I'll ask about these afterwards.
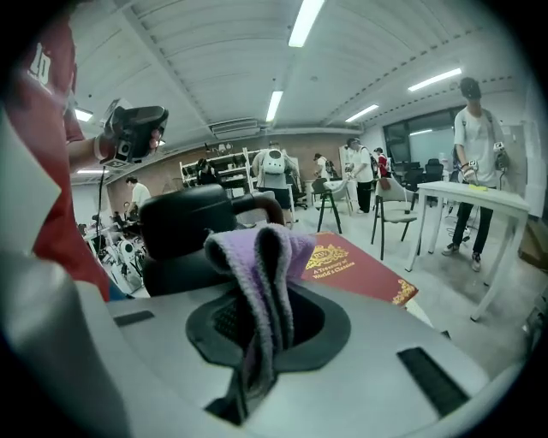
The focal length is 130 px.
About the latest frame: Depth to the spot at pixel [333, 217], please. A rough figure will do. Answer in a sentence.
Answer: From where the picture was taken, the spot at pixel [333, 217] is about 2.5m away.
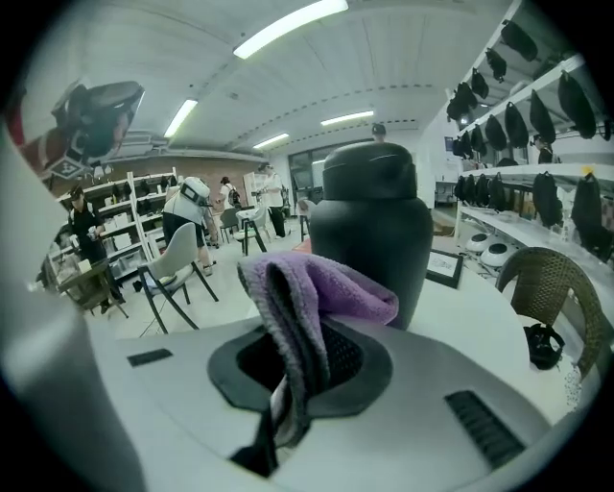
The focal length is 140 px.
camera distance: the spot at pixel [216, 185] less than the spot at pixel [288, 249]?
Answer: No.
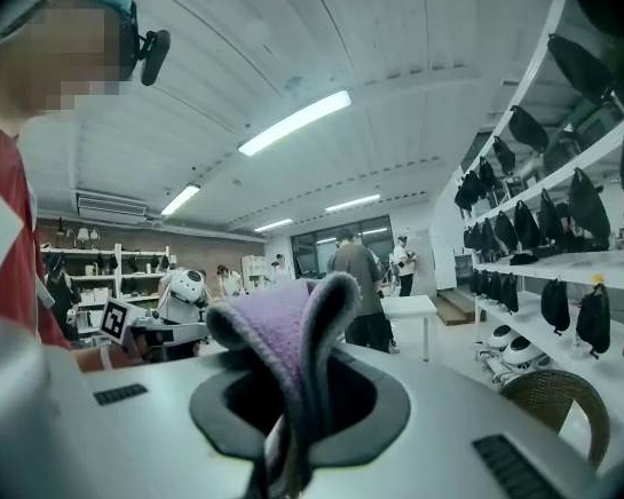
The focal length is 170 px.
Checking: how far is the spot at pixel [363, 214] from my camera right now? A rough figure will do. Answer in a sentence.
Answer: From the viewpoint of this photo, the spot at pixel [363, 214] is 4.9m away.
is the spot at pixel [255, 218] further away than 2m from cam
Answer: Yes.
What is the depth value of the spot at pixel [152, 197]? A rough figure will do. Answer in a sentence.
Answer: Relative to the camera, the spot at pixel [152, 197] sits at a depth of 2.5m.
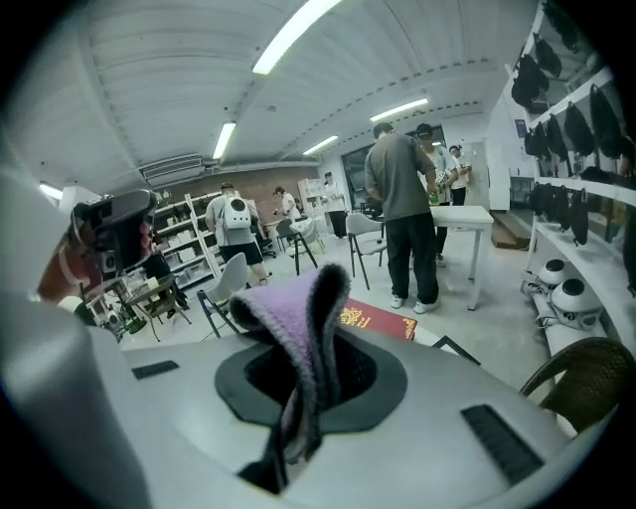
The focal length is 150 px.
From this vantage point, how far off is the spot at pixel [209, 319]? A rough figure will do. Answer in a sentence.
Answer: The spot at pixel [209, 319] is at a depth of 1.1m.
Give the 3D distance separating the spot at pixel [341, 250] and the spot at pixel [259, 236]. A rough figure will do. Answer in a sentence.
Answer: Measured in 3D, the distance from the spot at pixel [341, 250] to the spot at pixel [259, 236] is 2.1m.
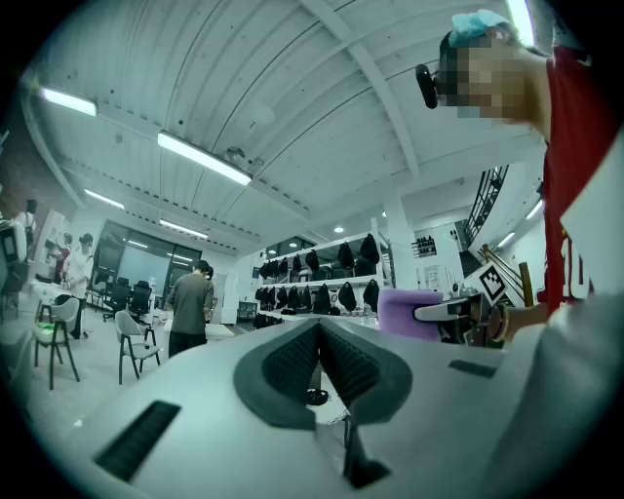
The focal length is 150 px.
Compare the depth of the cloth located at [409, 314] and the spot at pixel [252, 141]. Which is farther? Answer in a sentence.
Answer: Of the cloth located at [409, 314] and the spot at pixel [252, 141], the one farther from the camera is the spot at pixel [252, 141].
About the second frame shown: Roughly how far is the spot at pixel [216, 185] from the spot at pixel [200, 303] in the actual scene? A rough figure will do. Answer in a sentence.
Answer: The direct distance between the spot at pixel [216, 185] and the spot at pixel [200, 303] works out to 4.0m.
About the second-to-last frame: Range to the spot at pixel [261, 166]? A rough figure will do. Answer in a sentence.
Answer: The distance from the camera to the spot at pixel [261, 166] is 4.1m.
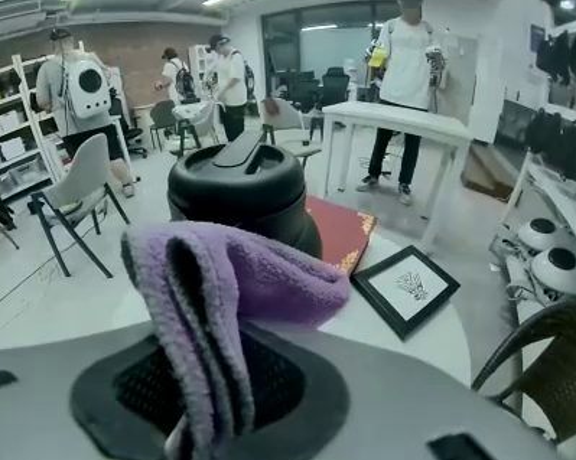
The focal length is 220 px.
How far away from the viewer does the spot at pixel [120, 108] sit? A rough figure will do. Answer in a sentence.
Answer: The depth of the spot at pixel [120, 108] is 2.4m.
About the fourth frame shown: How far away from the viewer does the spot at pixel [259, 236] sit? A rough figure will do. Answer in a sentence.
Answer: In camera coordinates, the spot at pixel [259, 236] has a depth of 3.6m.
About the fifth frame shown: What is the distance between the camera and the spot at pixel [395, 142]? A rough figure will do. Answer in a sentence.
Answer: The spot at pixel [395, 142] lies at roughly 1.4m from the camera.
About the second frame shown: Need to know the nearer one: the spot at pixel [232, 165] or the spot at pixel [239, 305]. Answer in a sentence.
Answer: Depth-wise, of the spot at pixel [232, 165] and the spot at pixel [239, 305], the nearer is the spot at pixel [239, 305].
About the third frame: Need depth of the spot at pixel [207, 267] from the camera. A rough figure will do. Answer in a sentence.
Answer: The camera sees the spot at pixel [207, 267] at a depth of 4.3m.
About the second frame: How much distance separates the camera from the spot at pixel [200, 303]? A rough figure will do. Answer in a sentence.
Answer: The spot at pixel [200, 303] has a depth from the camera of 1.2m.
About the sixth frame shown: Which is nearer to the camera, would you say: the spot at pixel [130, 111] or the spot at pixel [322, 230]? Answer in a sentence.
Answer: From the camera's viewpoint, the closer of the spot at pixel [130, 111] and the spot at pixel [322, 230] is the spot at pixel [322, 230].
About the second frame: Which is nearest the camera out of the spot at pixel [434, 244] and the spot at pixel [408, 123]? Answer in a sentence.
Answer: For the spot at pixel [434, 244] versus the spot at pixel [408, 123], closer to the camera is the spot at pixel [434, 244].
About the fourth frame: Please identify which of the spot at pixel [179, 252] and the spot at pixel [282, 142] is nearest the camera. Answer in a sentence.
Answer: Of the spot at pixel [179, 252] and the spot at pixel [282, 142], nearest the camera position is the spot at pixel [179, 252].
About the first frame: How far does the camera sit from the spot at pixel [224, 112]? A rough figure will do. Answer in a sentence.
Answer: The spot at pixel [224, 112] appears at a camera distance of 2.7m.
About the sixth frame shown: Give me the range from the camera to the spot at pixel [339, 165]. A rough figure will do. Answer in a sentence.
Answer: Along the camera's viewing axis, the spot at pixel [339, 165] is 2.5m out.
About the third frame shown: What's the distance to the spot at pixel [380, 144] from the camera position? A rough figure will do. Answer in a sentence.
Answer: The spot at pixel [380, 144] sits 2.3m from the camera.
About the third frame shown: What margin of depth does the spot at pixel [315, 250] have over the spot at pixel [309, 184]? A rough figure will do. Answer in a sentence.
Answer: From the viewpoint, the spot at pixel [315, 250] is farther than the spot at pixel [309, 184] by approximately 1.7m.
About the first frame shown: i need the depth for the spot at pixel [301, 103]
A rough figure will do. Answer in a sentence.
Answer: The camera depth at the spot at pixel [301, 103] is 2.8m.
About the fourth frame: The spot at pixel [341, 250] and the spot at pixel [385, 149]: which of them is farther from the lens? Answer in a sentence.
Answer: Of the pair the spot at pixel [341, 250] and the spot at pixel [385, 149], the one farther out is the spot at pixel [341, 250].
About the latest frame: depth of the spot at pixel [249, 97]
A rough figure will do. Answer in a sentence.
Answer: The spot at pixel [249, 97] appears at a camera distance of 2.6m.
